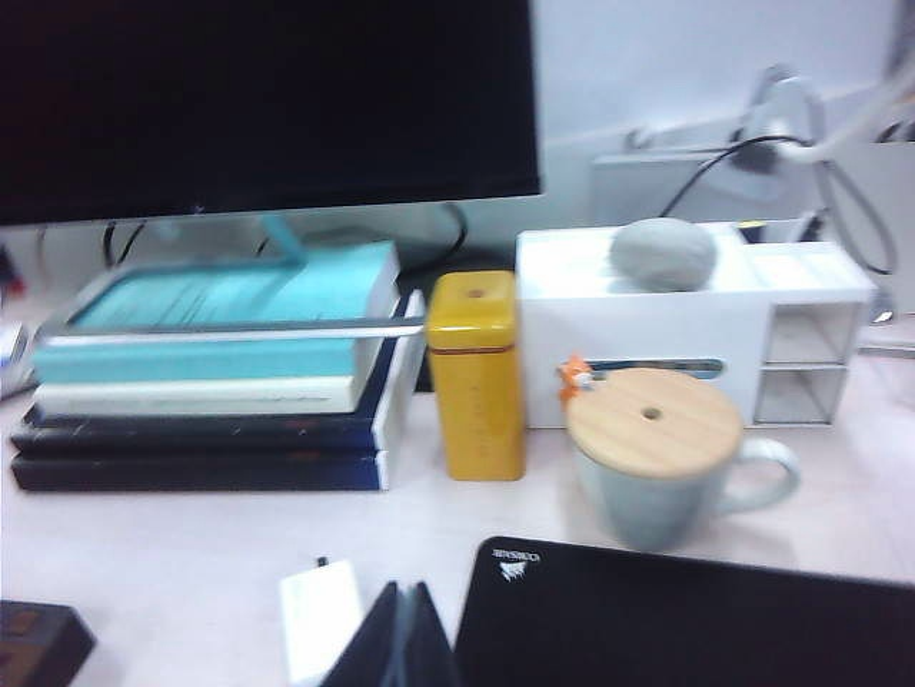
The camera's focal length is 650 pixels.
[request] How wide does the hand have to open to take the tin at 475,372? Roughly is fine. Tell me briefly.
[reply] Close to 6 centimeters.
[request] I need the length of the tin at 475,372. Roughly is fine. Tell me briefly.
[reply] Roughly 15 centimeters at its longest.
[request] Give me the direct distance from the charger at 320,619 to the mouse mat at 686,616. Roughly is fine. Answer in a sentence.
[reply] The distance is about 21 centimeters.
